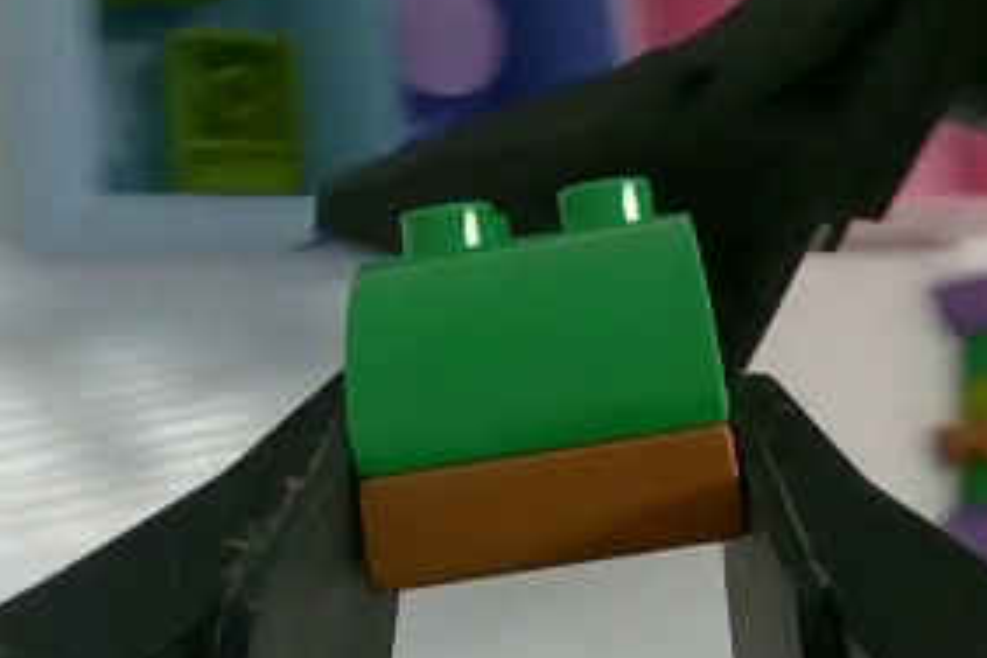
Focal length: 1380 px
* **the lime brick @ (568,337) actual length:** 0.033 m.
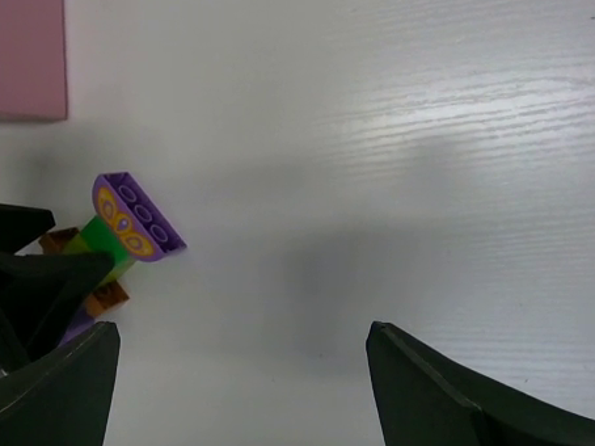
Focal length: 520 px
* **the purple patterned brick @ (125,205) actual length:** 0.062 m.
